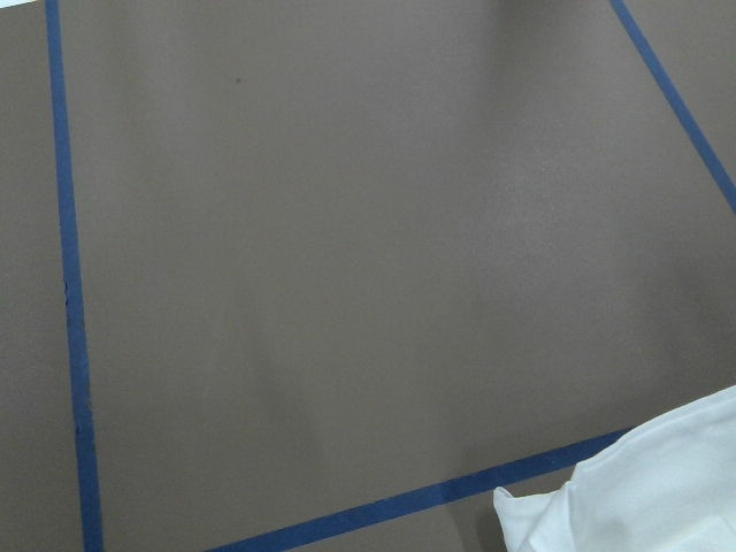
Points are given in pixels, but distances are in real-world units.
> So how far is the point at (120, 380) from the point at (495, 357)?
It's about 20.6 cm.
> Which of the point at (657, 31) and the point at (495, 357) is at the greater distance from the camera?
The point at (657, 31), by depth.
> Could you check if the point at (120, 380) is closer to the camera than 20 cm? Write 1 for yes and 0 for no.
0
> How big is the depth gap between the point at (513, 211) and the point at (493, 498)?
Looks like 6.2 cm.
> Distance of the point at (573, 208) from the lens?
32.6 cm, roughly.
> What is the depth value of the point at (132, 361)?
29.7 cm, roughly.
